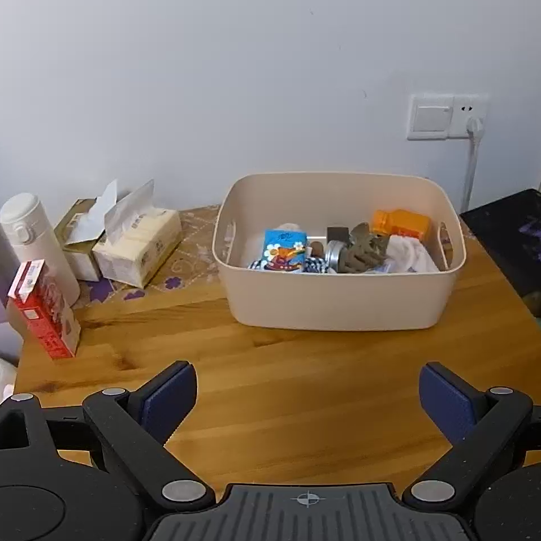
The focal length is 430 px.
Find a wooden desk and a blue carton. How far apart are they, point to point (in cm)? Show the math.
Wooden desk: at (311, 395), depth: about 47.5 cm
Blue carton: at (285, 249), depth: about 48.2 cm
Difference in the image plane: about 16.9 cm
Depth difference = 48.2 - 47.5 = 0.7 cm
Total distance = sqrt(difference in the image plane^2 + depth difference^2) = sqrt(16.9^2 + 0.7^2) = 16.9 cm
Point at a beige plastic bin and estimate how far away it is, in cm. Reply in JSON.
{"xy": [339, 304], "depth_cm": 48.9}
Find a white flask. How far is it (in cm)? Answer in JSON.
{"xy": [34, 242], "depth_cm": 47.3}
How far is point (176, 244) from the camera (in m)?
0.658
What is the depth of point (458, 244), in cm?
50.2
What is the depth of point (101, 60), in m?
0.522
